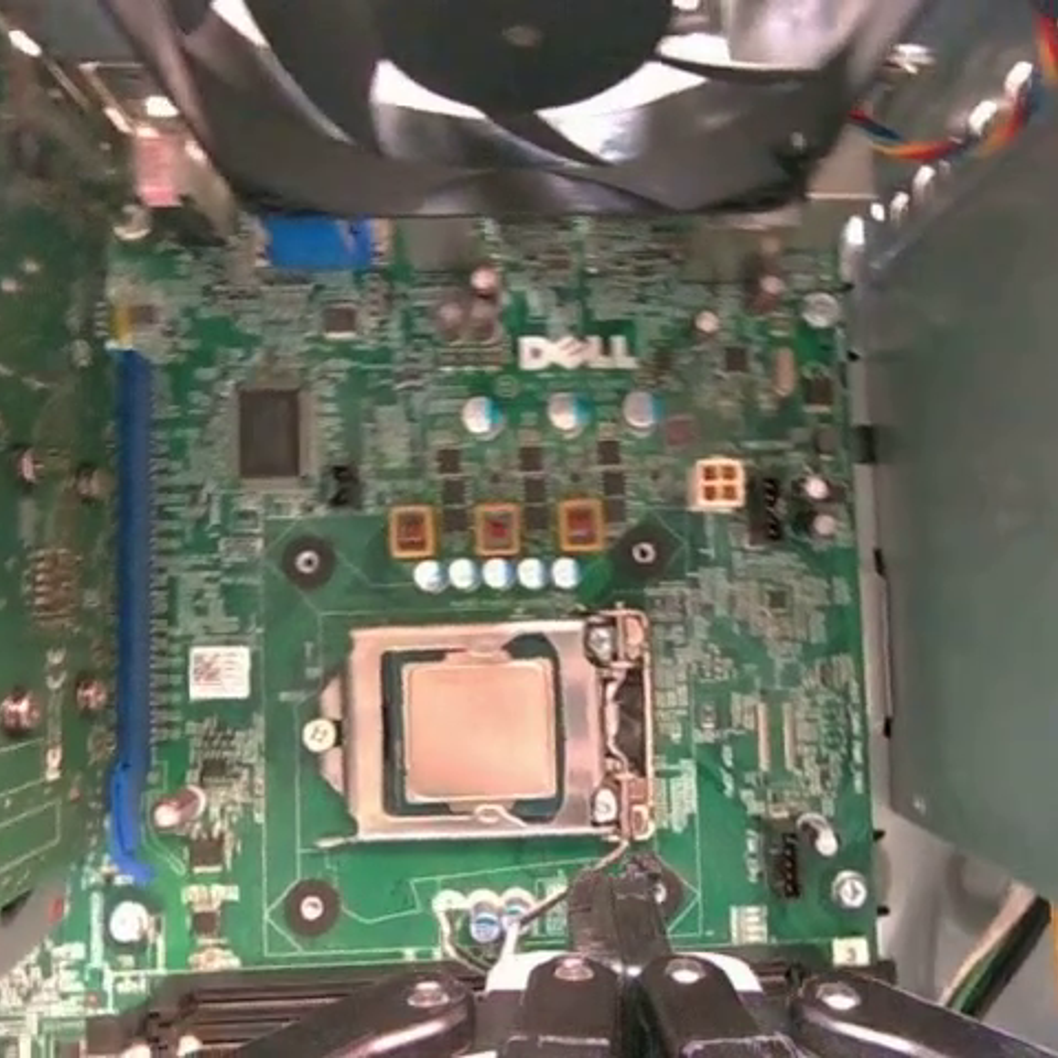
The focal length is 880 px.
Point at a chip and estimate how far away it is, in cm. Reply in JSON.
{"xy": [583, 516], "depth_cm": 19.5}
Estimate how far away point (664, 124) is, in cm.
14.4
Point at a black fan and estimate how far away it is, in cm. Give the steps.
Position in the image: (283, 100)
Edge pixels: (177, 108), (849, 108)
Span in pixels = 849 - 177 = 672 px
Physical span ≈ 9.5 cm
Distance from the camera = focal length · physical span / span in pixels = 880 · 9.5 / 672 = 12.4 cm
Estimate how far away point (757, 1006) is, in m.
0.104
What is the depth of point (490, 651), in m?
0.192
